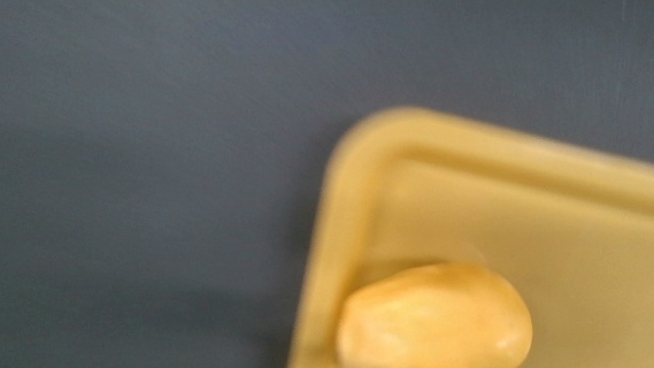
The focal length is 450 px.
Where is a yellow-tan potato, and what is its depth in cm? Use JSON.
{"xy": [436, 331], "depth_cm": 21.7}
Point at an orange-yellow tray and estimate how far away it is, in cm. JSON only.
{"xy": [609, 258], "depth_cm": 25.0}
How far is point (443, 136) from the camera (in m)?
0.206
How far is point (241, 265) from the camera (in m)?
0.246
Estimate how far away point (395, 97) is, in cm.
22.3
